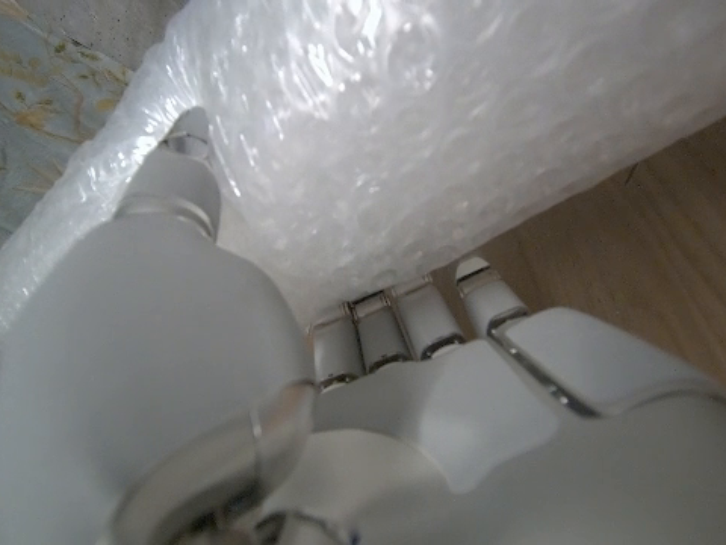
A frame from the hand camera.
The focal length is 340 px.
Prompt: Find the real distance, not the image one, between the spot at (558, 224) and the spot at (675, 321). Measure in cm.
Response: 9.1

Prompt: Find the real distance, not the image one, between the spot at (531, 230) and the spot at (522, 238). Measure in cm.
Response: 0.8

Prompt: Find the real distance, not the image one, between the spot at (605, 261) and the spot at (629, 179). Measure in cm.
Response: 5.0

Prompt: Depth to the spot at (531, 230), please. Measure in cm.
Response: 24.9

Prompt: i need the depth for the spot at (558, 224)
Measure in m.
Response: 0.231

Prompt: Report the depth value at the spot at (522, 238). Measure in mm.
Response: 253

